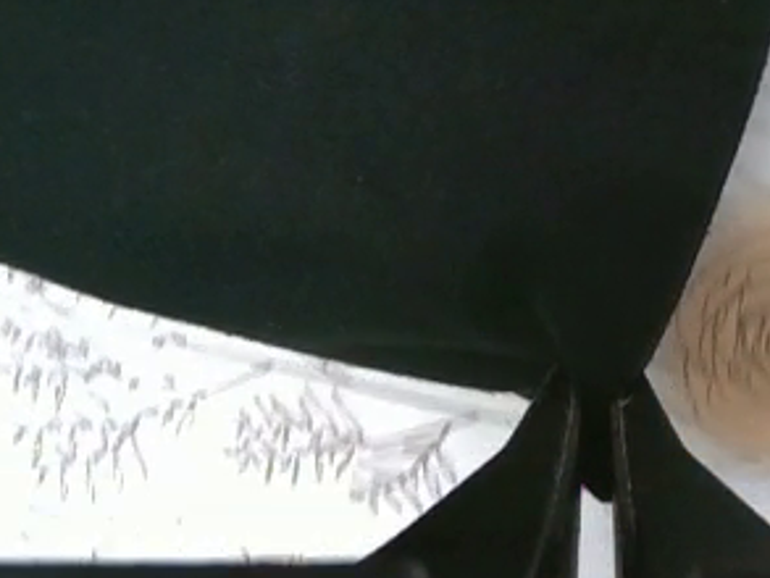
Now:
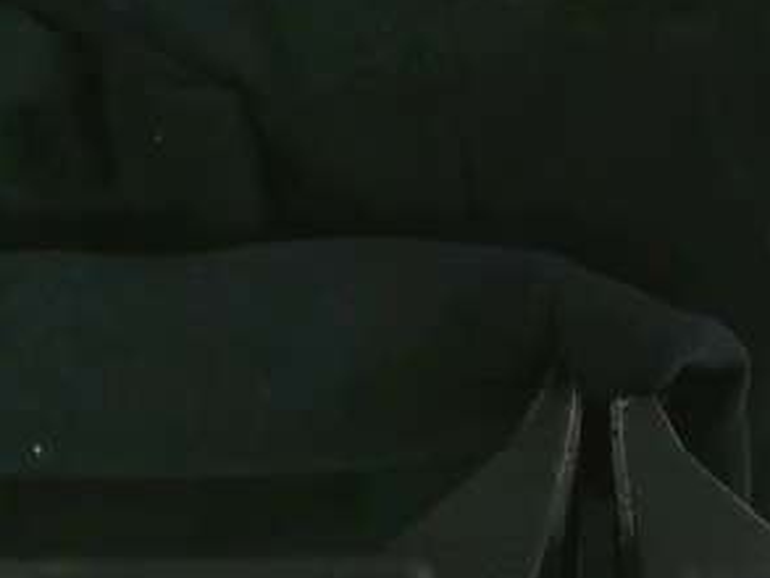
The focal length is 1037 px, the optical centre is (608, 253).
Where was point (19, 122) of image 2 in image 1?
out of view
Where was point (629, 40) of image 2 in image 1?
out of view
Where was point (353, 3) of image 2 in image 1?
out of view
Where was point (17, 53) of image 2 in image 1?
out of view
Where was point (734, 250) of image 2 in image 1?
out of view
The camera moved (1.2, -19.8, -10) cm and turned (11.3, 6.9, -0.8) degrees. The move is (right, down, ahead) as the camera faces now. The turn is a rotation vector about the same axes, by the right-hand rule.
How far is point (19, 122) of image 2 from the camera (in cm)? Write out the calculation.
Same point in image 1: out of view, so can't triangulate
Depth ≈ 22.0 cm
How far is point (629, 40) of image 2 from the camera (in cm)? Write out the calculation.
Same point in image 1: out of view, so can't triangulate
Depth ≈ 20.9 cm
